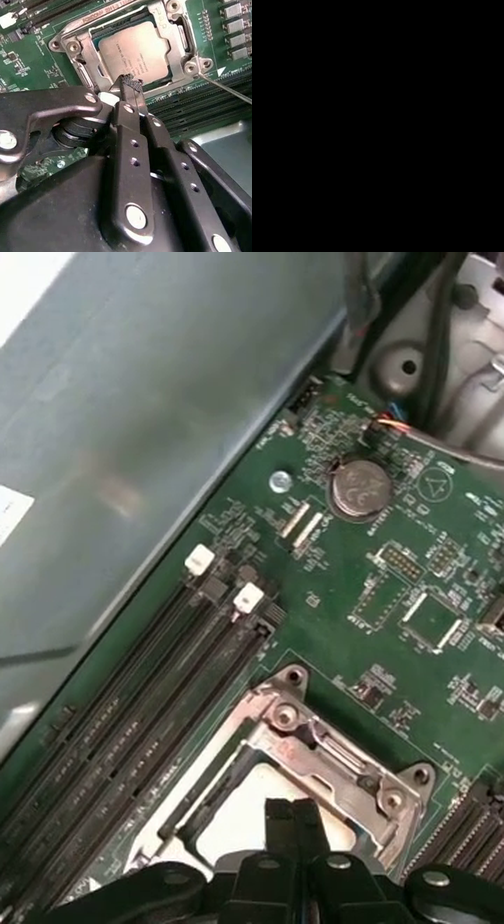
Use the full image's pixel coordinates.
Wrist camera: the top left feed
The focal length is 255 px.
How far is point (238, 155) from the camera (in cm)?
19.8
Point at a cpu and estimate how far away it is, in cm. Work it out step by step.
Pixel: (134, 56)
Opposite edges: (107, 68), (168, 43)
Size in the image = sqrt((168 - 107)^2 + (68 - 43)^2) = 66 px
Actual size: about 4.4 cm
Depth = focal length * actual size / size in the image = 255 * 4.4 / 66 = 17.0 cm
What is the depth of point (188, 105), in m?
0.202
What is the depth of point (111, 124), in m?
0.109
